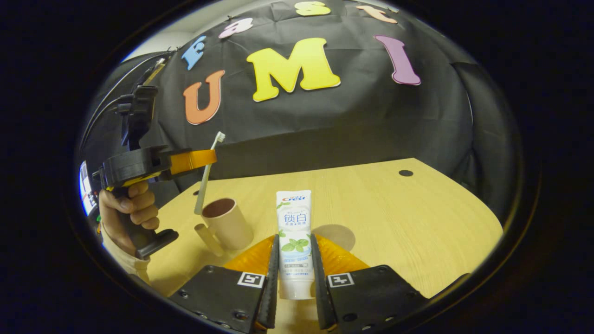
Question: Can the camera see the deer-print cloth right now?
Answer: No.

